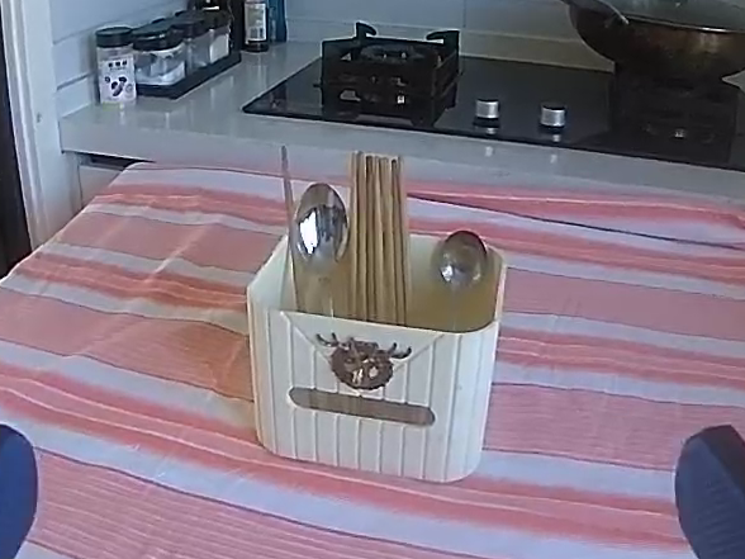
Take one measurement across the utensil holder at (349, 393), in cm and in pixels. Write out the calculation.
Real size ≈ 15.7 cm
Edge pixels: (250, 335), (493, 366)
Size in the image = √((493 − 250)² + (366 − 335)²) = 245 px
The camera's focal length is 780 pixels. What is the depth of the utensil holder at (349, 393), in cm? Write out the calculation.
Depth = focal length × real size / size in the image = 780 × 15.7 / 245 = 50.0 cm
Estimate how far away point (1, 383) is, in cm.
59.4
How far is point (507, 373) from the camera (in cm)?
62.8
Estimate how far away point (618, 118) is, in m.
1.07
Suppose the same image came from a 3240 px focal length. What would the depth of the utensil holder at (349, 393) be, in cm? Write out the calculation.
Depth = focal length × real size / size in the image = 3240 × 15.7 / 245 = 207.6 cm
